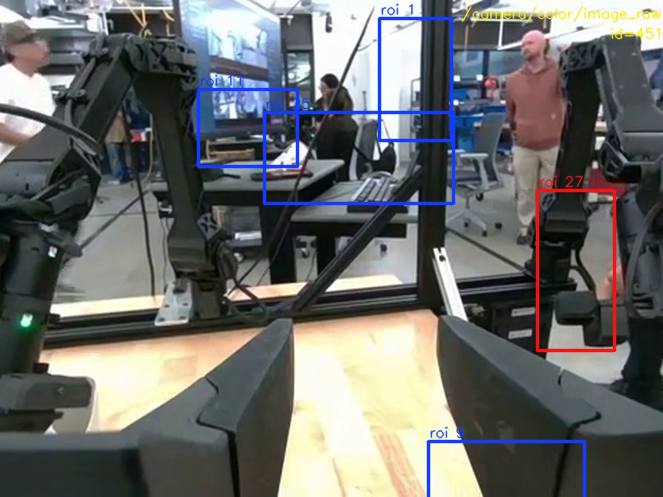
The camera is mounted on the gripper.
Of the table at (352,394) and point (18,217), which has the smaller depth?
It's point (18,217).

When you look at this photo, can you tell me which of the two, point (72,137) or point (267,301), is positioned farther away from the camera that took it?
Farther: point (267,301)

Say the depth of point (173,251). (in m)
Estimated at 0.648 metres.

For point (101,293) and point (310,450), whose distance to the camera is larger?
Point (101,293), it's more distant.

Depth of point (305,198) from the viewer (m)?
Estimated at 1.319 metres.

